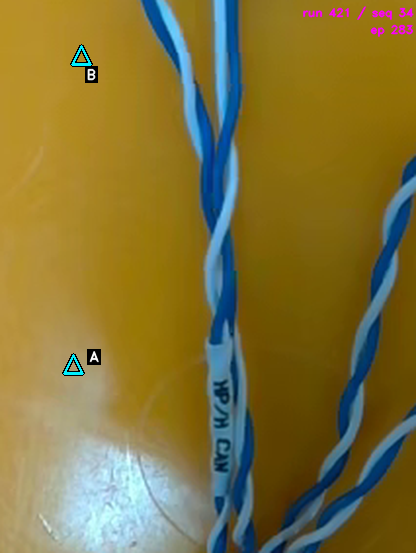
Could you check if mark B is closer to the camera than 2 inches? No
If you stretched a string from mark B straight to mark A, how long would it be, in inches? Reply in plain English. Looks like 1.4 inches.
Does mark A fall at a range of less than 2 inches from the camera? No
